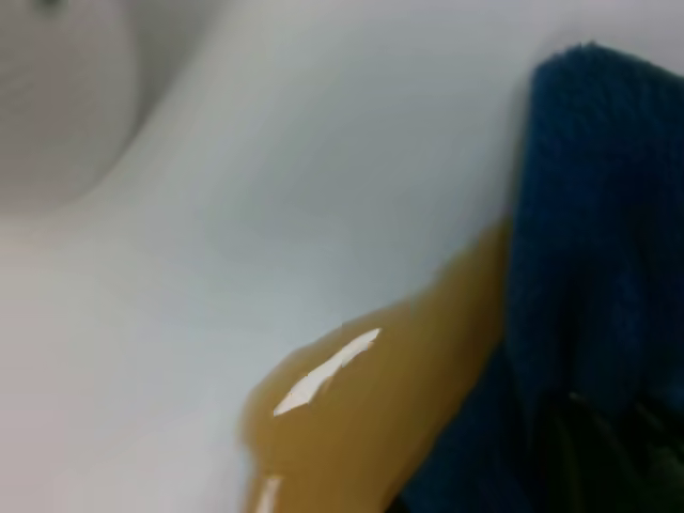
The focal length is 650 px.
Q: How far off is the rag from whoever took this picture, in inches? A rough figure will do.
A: 5 inches
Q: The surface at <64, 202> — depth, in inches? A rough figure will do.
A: 5 inches
